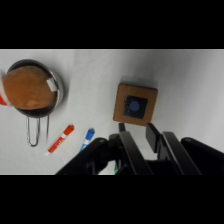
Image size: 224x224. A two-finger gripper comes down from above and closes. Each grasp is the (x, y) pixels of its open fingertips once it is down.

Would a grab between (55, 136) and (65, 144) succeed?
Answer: Yes

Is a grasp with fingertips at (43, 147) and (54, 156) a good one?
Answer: No

